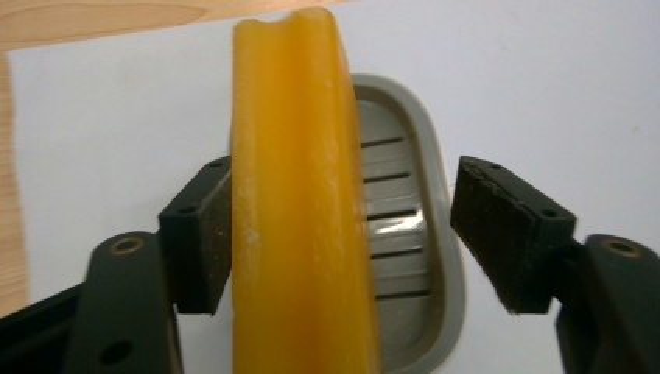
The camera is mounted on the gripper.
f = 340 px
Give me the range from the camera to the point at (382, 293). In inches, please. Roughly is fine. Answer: About 5 inches from the camera.
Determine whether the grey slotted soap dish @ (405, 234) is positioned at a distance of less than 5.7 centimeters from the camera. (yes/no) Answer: no
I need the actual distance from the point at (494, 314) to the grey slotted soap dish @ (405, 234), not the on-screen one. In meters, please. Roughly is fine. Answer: I get 0.08 meters.
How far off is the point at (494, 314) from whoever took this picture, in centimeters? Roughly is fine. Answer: That's 18 centimeters.
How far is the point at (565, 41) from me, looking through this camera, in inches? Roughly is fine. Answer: 9 inches.
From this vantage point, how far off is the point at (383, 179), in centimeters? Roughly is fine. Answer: Estimated at 15 centimeters.
